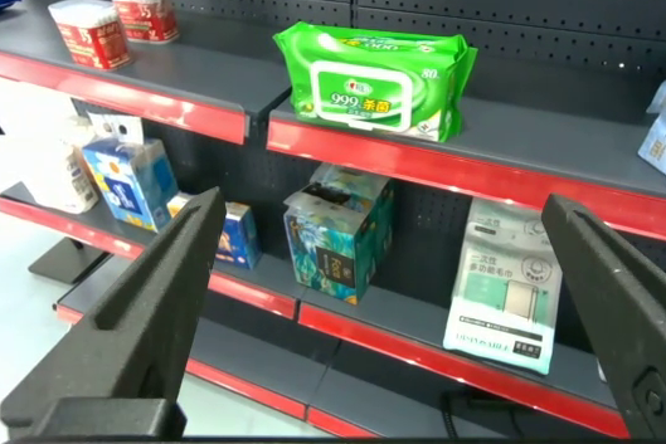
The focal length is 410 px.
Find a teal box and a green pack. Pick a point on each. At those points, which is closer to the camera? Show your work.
Teal box: pixel (336, 230), depth ≈ 67.2 cm
Green pack: pixel (373, 83), depth ≈ 43.4 cm
Comparison: 43.4 < 67.2
Closer: green pack
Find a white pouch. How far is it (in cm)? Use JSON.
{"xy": [505, 299], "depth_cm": 69.4}
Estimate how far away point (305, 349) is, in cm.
110.4
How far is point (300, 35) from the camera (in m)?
0.446
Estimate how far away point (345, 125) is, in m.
0.487
